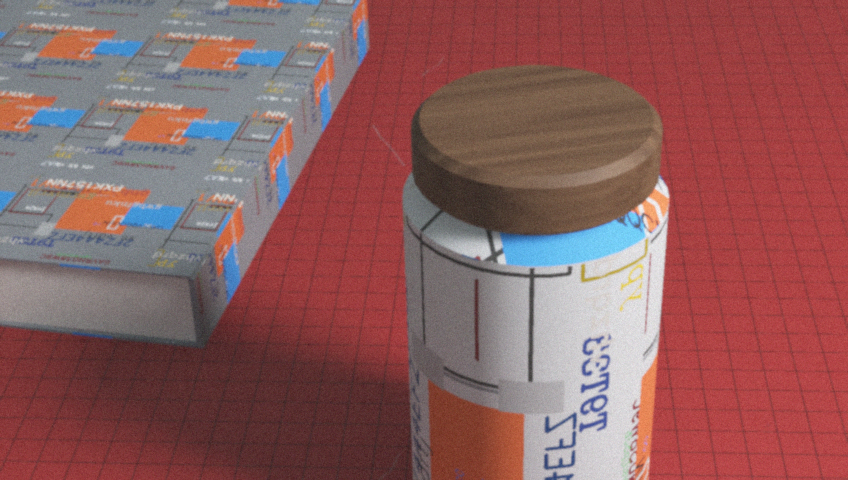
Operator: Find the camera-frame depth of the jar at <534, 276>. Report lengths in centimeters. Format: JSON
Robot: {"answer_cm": 32}
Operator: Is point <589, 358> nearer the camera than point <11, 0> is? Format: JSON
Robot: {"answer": true}
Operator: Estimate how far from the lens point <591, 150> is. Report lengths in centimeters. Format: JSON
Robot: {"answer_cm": 32}
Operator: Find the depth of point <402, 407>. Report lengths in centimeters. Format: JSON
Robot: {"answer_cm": 44}
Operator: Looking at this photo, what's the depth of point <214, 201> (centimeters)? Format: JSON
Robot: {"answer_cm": 48}
